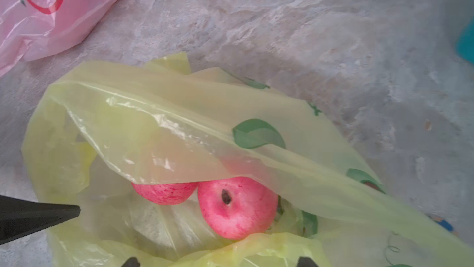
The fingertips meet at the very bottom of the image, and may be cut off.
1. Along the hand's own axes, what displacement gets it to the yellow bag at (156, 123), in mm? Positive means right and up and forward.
[-39, 35, 61]
